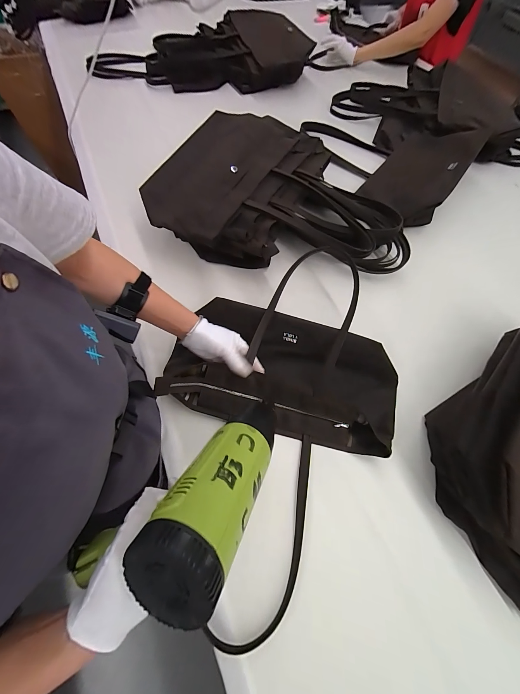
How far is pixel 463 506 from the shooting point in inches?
15.29

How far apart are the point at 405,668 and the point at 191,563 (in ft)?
1.553

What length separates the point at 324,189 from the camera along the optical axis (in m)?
0.606

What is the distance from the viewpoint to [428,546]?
1.443 feet

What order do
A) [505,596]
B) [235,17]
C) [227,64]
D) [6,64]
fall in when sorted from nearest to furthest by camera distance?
[505,596]
[227,64]
[235,17]
[6,64]

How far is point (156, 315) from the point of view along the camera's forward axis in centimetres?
41.4

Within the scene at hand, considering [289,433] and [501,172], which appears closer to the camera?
[289,433]

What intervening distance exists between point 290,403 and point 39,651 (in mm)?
369

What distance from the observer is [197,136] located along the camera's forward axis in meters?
0.610

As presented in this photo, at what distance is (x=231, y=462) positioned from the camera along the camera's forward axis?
248mm

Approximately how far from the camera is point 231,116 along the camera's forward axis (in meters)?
0.624

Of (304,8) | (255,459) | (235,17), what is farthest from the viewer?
(304,8)

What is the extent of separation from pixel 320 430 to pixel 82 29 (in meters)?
1.618

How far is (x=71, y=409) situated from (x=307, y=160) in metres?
0.726

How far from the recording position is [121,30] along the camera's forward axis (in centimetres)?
92.7

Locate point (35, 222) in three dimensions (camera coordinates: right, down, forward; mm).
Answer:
(-202, -112, 224)

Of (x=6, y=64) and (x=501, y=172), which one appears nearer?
(x=501, y=172)

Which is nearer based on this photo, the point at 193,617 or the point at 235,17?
the point at 193,617

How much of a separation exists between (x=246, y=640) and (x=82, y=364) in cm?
42.3

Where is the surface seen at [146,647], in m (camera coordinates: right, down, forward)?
(-0.372, 0.973, 0.901)

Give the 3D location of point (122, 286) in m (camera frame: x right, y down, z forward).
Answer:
(-0.204, -0.091, 0.377)

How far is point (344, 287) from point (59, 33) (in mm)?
1412

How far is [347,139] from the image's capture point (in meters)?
0.804
